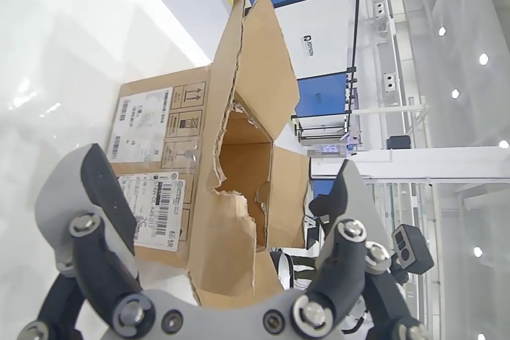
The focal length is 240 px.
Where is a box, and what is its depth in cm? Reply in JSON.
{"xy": [235, 176], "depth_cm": 57.1}
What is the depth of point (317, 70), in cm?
336.4
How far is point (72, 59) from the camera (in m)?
0.301
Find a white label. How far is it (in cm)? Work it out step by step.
Pixel: (154, 196)
Edges: (151, 173), (151, 248)
Size in the image = 248 - 173 = 75 px
Actual size ~ 8.3 cm
Depth = focal length * actual size / size in the image = 240 * 8.3 / 75 = 26.6 cm
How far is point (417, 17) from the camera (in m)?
7.079
